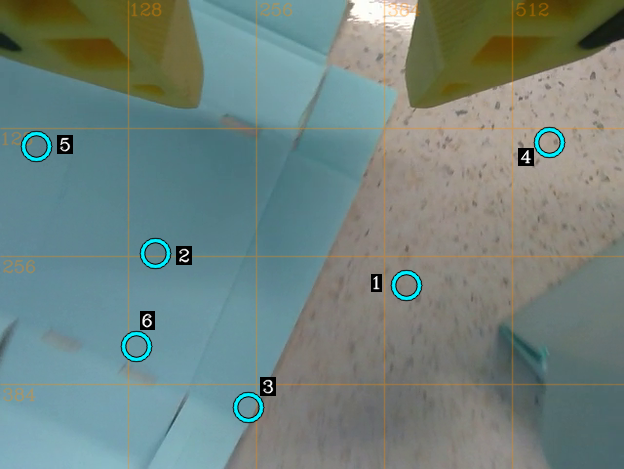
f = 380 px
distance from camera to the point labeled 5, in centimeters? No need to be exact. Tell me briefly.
It's 19 centimeters away.
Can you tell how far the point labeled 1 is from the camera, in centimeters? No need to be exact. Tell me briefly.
It's about 20 centimeters away.
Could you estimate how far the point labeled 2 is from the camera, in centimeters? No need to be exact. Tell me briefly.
It's roughly 20 centimeters from the lens.
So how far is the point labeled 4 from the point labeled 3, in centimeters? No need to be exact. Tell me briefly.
Around 21 centimeters, point to point.
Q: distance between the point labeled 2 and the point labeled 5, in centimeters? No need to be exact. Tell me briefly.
8 centimeters
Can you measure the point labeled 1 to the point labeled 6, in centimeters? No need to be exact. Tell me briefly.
Estimated: 15 centimeters.
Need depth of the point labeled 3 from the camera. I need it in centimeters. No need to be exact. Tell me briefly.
Around 21 centimeters.
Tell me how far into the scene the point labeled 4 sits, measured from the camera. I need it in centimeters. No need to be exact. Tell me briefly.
It's 19 centimeters away.
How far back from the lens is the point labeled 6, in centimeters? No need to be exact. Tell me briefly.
Roughly 21 centimeters.
